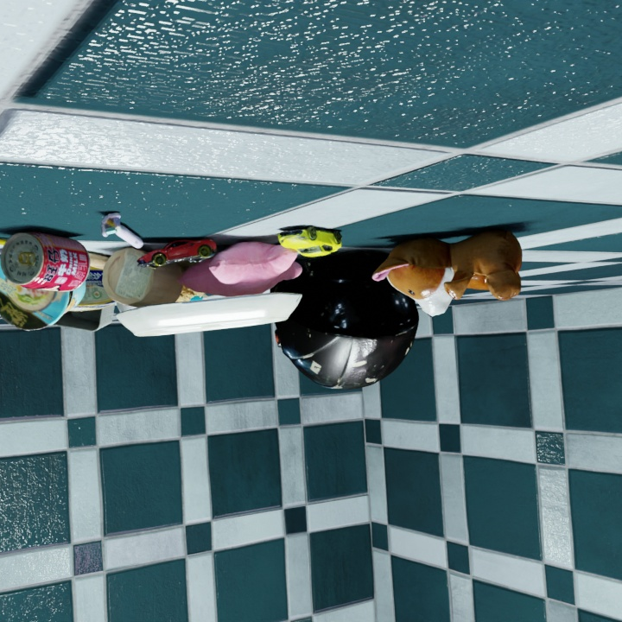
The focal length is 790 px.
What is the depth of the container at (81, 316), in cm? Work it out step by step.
Edge pixels: (54, 324), (114, 312)
Real span ≈ 10.2 cm
Span in pixels = √((114 − 54)² + (324 − 312)²) = 61 px
Distance = focal length × real span ÷ span in pixels = 790 × 10.2 ÷ 61 = 132.1 cm
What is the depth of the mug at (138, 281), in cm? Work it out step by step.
Edge pixels: (102, 271), (183, 271)
Real span ≈ 11.5 cm
Span in pixels = 183 − 102 = 81 px
Distance = focal length × real span ÷ span in pixels = 790 × 11.5 ÷ 81 = 112.2 cm
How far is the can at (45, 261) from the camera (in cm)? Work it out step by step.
Edge pixels: (0, 257), (89, 266)
Real span ≈ 10.5 cm
Span in pixels = √((89 − 0)² + (266 − 257)²) = 89 px
Distance = focal length × real span ÷ span in pixels = 790 × 10.5 ÷ 89 = 93.2 cm
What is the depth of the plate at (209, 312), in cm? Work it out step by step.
Edge pixels: (118, 321), (300, 302)
Real span ≈ 26.0 cm
Span in pixels = √((300 − 118)² + (321 − 302)²) = 183 px
Distance = focal length × real span ÷ span in pixels = 790 × 26.0 ÷ 183 = 112.2 cm
